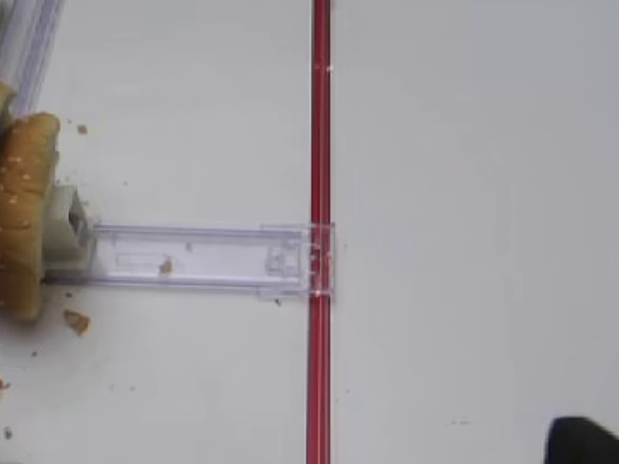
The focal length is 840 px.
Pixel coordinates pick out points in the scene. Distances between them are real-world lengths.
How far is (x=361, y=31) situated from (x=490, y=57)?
2.96 inches

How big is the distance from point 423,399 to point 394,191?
0.114 m

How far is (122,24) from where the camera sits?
49.5 cm

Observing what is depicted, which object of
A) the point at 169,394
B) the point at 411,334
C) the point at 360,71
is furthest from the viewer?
the point at 360,71

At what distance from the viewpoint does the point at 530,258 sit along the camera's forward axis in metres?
0.408

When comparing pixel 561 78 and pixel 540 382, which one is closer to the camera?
pixel 540 382

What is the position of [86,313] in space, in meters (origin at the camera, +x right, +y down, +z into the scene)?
(-0.102, 0.037, 0.379)

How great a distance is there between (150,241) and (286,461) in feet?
0.418

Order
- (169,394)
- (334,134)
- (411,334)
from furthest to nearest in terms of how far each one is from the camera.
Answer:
1. (334,134)
2. (411,334)
3. (169,394)

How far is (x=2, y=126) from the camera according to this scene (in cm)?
34.1

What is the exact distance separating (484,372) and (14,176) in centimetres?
21.4

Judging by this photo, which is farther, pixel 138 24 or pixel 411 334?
pixel 138 24

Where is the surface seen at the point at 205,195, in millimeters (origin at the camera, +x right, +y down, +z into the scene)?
(-53, -19, 421)

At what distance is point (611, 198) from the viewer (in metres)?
0.431

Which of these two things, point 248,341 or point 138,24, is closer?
point 248,341

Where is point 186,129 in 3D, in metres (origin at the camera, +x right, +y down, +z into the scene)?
(-0.066, -0.055, 0.447)

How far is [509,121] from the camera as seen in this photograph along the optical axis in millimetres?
461

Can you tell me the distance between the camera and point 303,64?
18.93 inches

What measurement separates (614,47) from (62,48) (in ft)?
1.039

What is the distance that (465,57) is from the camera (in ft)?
1.603

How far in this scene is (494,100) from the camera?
46.9 cm

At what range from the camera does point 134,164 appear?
0.432 meters

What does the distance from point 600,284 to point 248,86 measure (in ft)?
0.690
